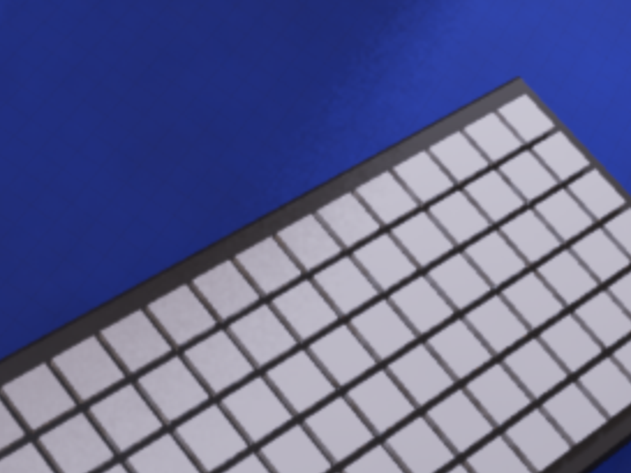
How far does the spot at pixel <449, 284> lie from the point of view of this shot? Use cm. Reply in plain English. -> Its depth is about 55.4 cm.
Depth reading at the keyboard at <292, 437>? Use cm. Reply in plain English. -> I'd estimate 49.8 cm.
How far is the spot at pixel <370, 206> from me, looking through this camera? Use cm. Reply in plain English. -> 56.0 cm or so.
What is the distance between the spot at pixel <553, 79> and the keyboard at <292, 437>, measured point to point? Use cm. Reply in plain English. -> Approximately 22.1 cm.
What's farther from the viewpoint: the spot at pixel <514, 167> or the spot at pixel <440, 451>? Reply in plain English. -> My answer is the spot at pixel <514, 167>.
Give the 3D distance separating the spot at pixel <336, 238> and the spot at pixel <495, 220>. Use cm. Reply in plain English. -> I'd say 6.2 cm.
Estimate depth: the spot at pixel <553, 79>. Use cm. Reply in plain English. -> 65.2 cm, roughly.
Please estimate how far the spot at pixel <370, 206> lies from the spot at pixel <449, 284>. Use cm. Reply in plain English. -> Around 3.8 cm.
